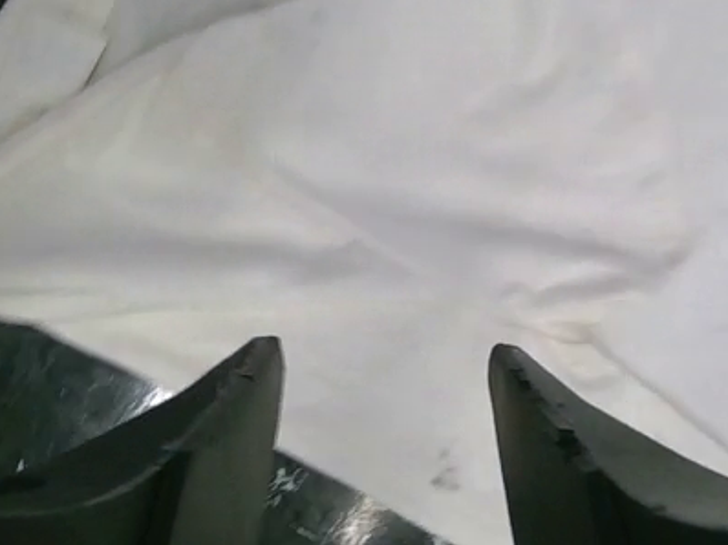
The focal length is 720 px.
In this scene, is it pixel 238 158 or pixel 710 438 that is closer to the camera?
pixel 238 158

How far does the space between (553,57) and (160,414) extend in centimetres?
26.4

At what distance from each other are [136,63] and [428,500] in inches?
9.15

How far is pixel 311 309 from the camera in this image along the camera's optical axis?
0.994 ft

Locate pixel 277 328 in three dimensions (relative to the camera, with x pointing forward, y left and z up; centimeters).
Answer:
(30.0, 3.6, -2.3)

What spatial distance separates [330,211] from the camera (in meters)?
0.29

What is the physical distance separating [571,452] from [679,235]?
304mm

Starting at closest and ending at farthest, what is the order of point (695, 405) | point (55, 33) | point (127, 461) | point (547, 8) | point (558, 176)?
1. point (127, 461)
2. point (55, 33)
3. point (547, 8)
4. point (558, 176)
5. point (695, 405)

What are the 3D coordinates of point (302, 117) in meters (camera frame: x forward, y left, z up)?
(0.282, 0.024, 0.061)

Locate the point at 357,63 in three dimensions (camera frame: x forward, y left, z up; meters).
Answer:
(0.283, 0.002, 0.083)

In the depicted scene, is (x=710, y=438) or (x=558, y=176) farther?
(x=710, y=438)

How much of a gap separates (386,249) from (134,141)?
0.11 meters

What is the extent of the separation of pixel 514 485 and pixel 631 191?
0.26 m

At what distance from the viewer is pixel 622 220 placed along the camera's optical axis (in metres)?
0.34

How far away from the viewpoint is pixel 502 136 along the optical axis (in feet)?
1.02

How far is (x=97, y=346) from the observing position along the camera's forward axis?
27.9 cm

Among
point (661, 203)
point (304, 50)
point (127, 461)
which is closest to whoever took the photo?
point (127, 461)

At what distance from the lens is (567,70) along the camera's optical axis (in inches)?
12.32

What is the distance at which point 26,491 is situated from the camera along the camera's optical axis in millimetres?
68

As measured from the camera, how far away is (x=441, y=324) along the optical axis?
32.3 cm

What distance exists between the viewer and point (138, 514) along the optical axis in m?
0.07

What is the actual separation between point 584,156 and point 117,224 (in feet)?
0.67

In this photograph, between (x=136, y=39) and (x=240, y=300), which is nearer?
(x=136, y=39)
